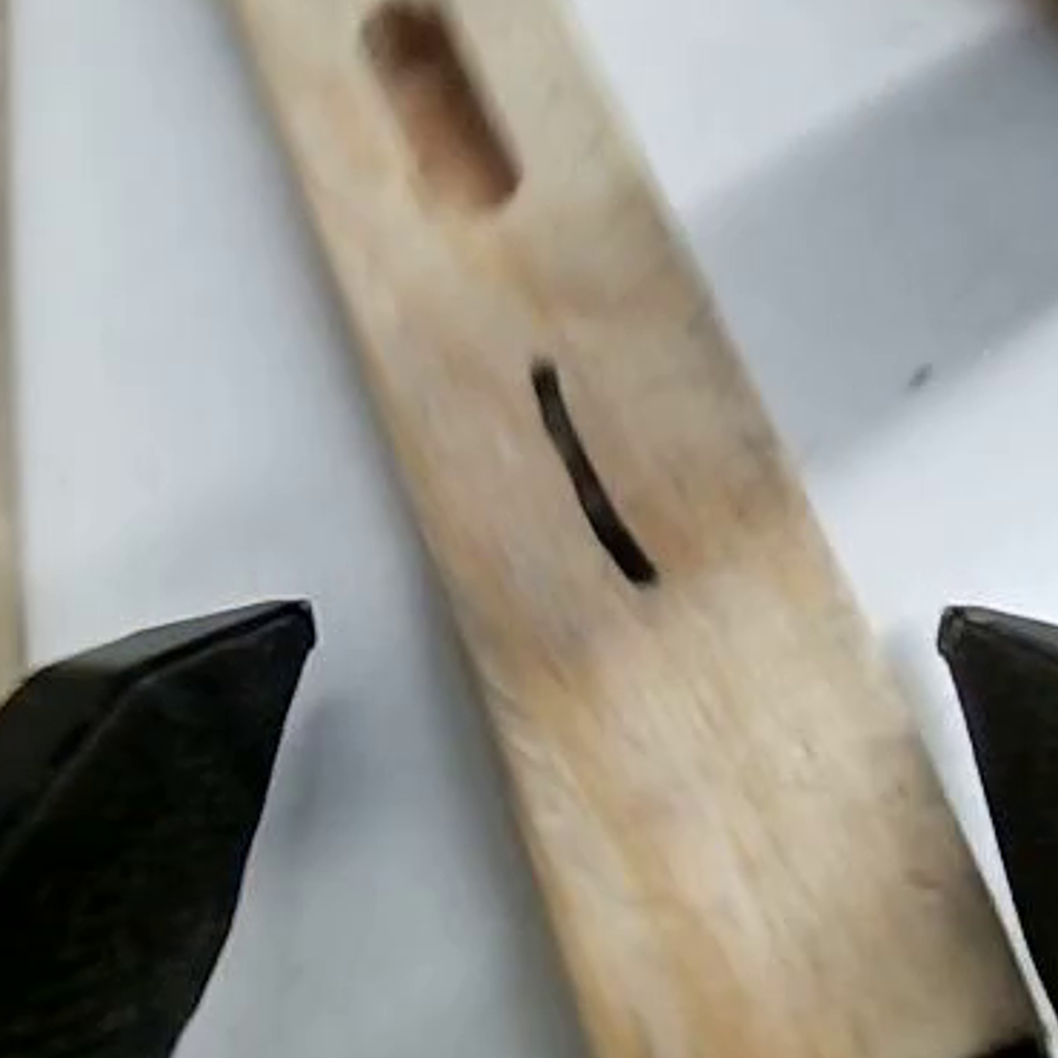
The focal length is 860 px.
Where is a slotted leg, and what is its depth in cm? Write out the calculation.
Location: (607, 507)
Opposite edges: (409, 493), (744, 376)
Span in pixels = sqrt((744 - 409)^2 + (493 - 376)^2) = 355 px
Actual span: about 3.8 cm
Distance = focal length * actual span / span in pixels = 860 * 3.8 / 355 = 9.2 cm
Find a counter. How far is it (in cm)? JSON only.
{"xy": [207, 364], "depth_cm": 11.7}
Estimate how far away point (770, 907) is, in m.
0.078
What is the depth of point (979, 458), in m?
0.110
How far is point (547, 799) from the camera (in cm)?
8.2
